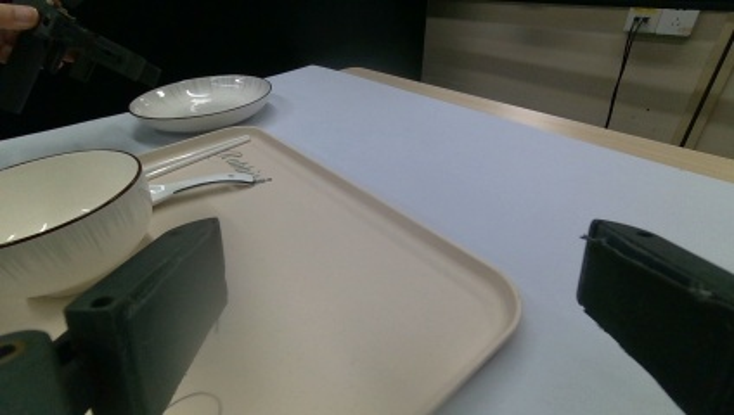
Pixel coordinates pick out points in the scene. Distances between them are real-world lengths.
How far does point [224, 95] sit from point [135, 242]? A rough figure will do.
~37 centimetres
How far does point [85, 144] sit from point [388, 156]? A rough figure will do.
~37 centimetres
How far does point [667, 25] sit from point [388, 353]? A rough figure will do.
~145 centimetres
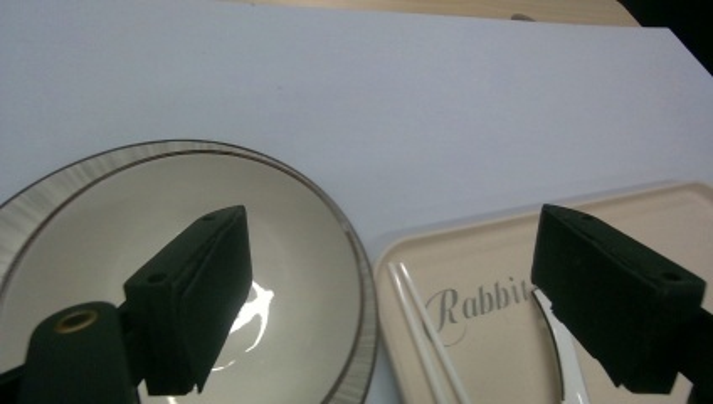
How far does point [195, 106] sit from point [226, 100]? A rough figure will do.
~2 centimetres
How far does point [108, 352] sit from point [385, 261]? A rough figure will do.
~18 centimetres
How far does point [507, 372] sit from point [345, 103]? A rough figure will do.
~22 centimetres
